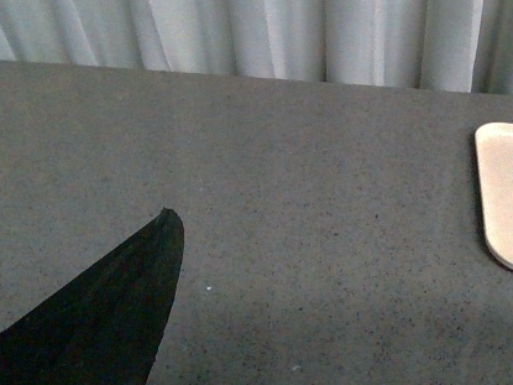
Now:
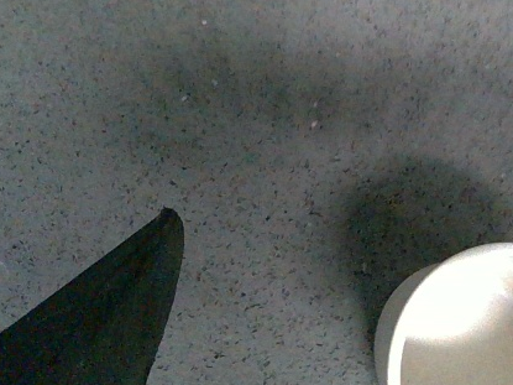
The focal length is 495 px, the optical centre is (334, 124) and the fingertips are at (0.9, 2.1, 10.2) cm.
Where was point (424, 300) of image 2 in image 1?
out of view
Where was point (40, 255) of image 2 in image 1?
out of view
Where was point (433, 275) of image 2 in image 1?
out of view
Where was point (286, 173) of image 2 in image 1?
out of view
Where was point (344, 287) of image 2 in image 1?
out of view
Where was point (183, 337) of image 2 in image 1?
out of view
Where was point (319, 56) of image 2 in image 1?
[300, 312]
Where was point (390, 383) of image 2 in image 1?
out of view
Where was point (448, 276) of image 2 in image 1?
out of view
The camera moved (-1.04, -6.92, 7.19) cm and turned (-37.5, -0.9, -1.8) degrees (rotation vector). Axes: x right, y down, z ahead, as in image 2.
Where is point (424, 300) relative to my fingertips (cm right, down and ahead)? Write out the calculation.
Same point in image 1: out of view, so can't triangulate
Estimated depth ≈ 16.9 cm
Right of the camera = (x − centre x) × depth ÷ focal length = (424 − 334) × 16.9 ÷ 495 = 3.1 cm
Down from the camera = (y − centre y) × depth ÷ focal length = (300 − 124) × 16.9 ÷ 495 = 6.0 cm
From the fingertips = (right, down, depth) − fingertips = (3.1, 6.0, 16.9) − (0.9, 2.1, 10.2) = (2.2, 3.9, 6.7) cm
Between the fingers? no
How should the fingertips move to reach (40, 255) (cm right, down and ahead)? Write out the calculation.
Same point in image 1: out of view, so can't triangulate
Estimated depth ≈ 24.8 cm
Right of the camera ≈ -14.9 cm
Down from the camera ≈ 6.6 cm
From the fingertips = (right, down, depth) − fingertips = (-14.9, 6.6, 24.8) − (0.9, 2.1, 10.2) = (-15.8, 4.5, 14.6) cm
Between the fingers? no
